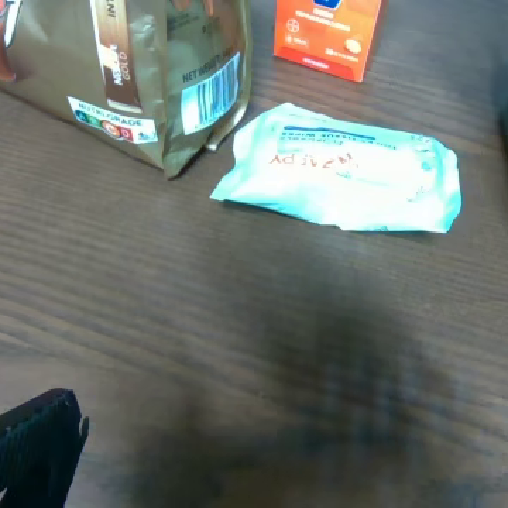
In the end effector frame, the vertical misalignment between the approach axis and the orange box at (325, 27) is 2.9 inches up.
Getting the TCP in line with the light blue packet takes 1.1 inches right and 0.2 inches up.
Laterally, the orange box lies away from the gripper tips by 0.6 inches right.
